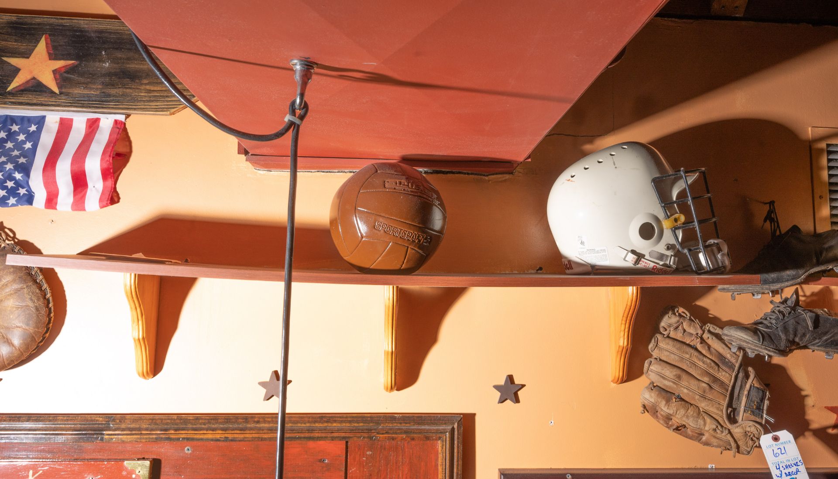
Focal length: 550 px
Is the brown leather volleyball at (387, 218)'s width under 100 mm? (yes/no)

no

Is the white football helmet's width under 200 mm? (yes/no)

no

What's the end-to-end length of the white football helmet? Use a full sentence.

The span of the white football helmet along its longest direction is 342 mm.

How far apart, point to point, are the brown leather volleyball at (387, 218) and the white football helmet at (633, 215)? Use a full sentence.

Taking depth into account, the brown leather volleyball at (387, 218) and the white football helmet at (633, 215) are 457 mm apart.

